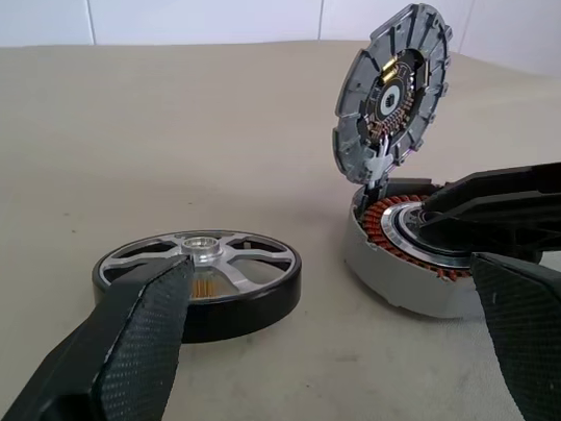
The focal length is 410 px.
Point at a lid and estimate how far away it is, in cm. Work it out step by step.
Pixel: (394, 84)
Endpoints: (352, 180), (431, 7)
Span in the image = √((431 − 352)² + (180 − 7)²) = 190 px
True span ≈ 8.4 cm
Distance = focal length × true span ÷ span in the image = 410 × 8.4 ÷ 190 = 18.1 cm
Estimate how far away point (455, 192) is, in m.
0.193
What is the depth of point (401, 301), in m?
0.176
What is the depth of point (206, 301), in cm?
12.6
